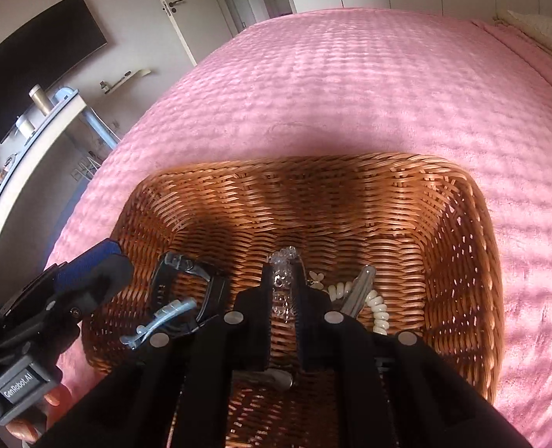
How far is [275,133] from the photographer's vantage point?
0.284 metres

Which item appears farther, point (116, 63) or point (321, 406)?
point (116, 63)

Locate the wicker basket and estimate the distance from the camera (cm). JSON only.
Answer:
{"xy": [457, 203], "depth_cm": 12.1}

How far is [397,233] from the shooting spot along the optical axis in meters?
0.168

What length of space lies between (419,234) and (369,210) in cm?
4.5

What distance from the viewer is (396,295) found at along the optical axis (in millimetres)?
145

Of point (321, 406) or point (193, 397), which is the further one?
point (321, 406)

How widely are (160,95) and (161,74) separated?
0.183 meters

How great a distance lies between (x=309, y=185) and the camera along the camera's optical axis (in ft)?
0.558

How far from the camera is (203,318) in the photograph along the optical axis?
0.146 m

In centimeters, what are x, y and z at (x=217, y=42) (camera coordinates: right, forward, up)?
(-62.7, 189.0, 186.3)

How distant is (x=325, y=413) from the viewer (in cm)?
11.2

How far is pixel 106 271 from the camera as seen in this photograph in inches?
3.70

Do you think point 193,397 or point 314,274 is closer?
point 193,397

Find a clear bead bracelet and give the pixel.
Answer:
(283, 272)

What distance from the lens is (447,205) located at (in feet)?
0.430

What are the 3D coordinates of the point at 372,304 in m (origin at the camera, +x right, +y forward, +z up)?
(0.060, 0.135, -0.051)

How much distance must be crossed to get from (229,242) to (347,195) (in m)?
0.109

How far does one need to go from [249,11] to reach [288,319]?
3960 millimetres
